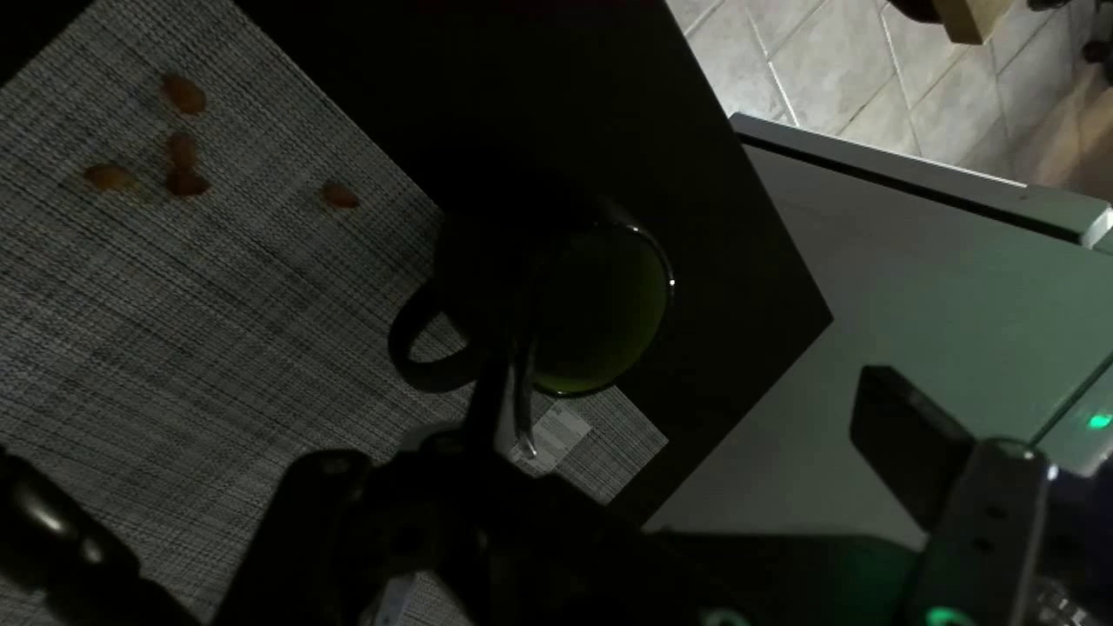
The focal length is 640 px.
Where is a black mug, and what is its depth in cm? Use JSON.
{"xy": [550, 285], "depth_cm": 27.2}
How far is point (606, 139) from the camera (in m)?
0.38
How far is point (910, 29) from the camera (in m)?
1.51
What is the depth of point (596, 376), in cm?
30.9
